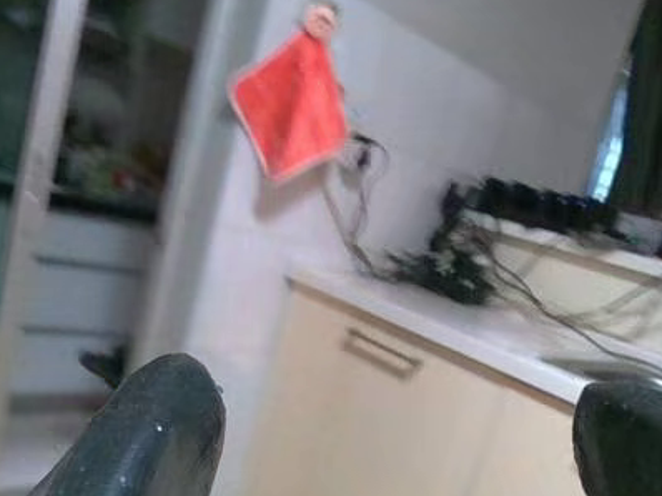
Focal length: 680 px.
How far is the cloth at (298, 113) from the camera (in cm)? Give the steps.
Actual span ≈ 20.5 cm
Edges: (271, 57), (321, 162)
Span in pixels = √((321 - 271)² + (162 - 57)²) = 116 px
Distance from the camera = focal length · actual span / span in pixels = 680 · 20.5 / 116 = 120.2 cm
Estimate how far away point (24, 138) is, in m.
1.17
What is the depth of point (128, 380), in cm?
8.9
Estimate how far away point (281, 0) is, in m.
1.17
